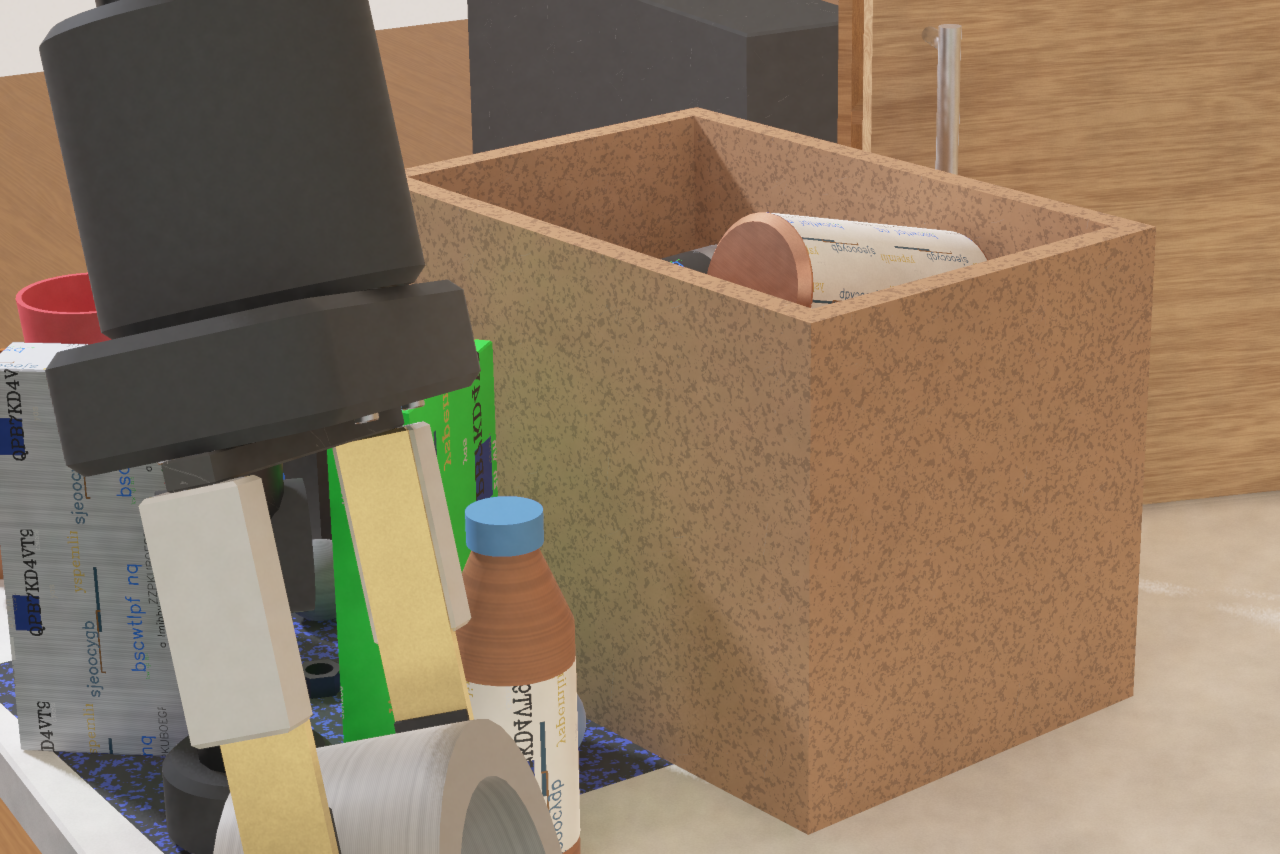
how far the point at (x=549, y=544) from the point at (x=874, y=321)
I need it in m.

0.22

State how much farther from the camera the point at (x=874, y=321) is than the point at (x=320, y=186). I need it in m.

0.54

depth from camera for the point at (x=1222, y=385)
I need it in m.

1.47

